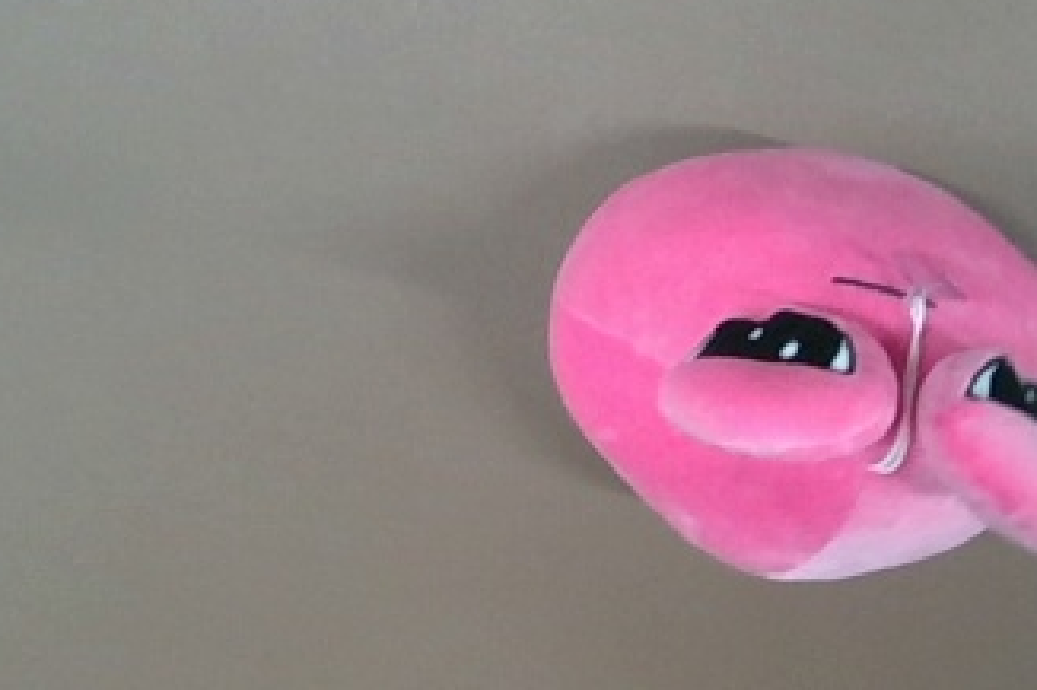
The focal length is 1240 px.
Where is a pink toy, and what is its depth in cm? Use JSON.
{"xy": [806, 351], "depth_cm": 33.1}
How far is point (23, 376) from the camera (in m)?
0.53
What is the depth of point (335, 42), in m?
0.48
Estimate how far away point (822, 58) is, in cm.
46.7
